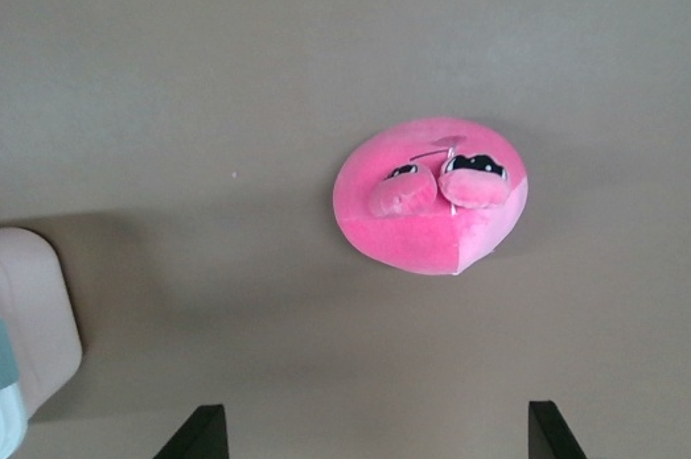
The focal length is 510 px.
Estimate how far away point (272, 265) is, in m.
0.598
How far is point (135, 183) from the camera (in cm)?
57.8
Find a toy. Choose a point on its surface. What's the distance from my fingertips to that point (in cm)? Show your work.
Where the fingertips would meet: pixel (378, 412), depth ≈ 16.4 cm
Toy: pixel (431, 191), depth ≈ 38.7 cm
Ahead = object depth - fingertip depth = 38.7 - 16.4 = 22.3 cm
Right of the fingertips ≈ 2.5 cm
Down from the fingertips ≈ -8.6 cm
Total distance = √(ahead² + right² + down²) = √(22.3² + 2.5² + (-8.6)²) = 24.0 cm
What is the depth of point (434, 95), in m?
0.553
